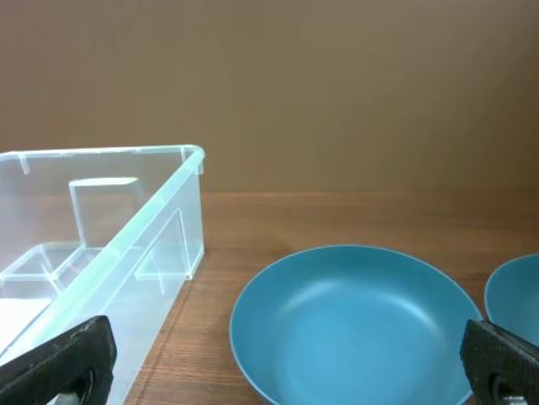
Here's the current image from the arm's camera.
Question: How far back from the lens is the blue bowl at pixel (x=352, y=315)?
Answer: 0.356 metres

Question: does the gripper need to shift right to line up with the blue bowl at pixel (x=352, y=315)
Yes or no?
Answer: yes

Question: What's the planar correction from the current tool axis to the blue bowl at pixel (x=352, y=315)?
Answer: right by 0.052 metres, down by 0.178 metres

